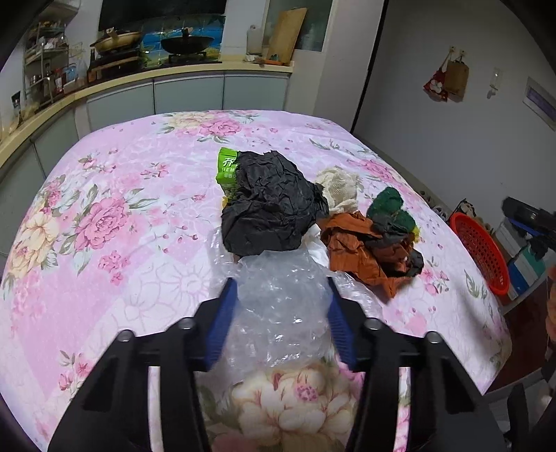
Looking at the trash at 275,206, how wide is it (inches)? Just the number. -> 2.6
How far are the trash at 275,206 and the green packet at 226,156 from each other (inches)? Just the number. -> 3.2
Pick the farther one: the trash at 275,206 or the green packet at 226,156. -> green packet
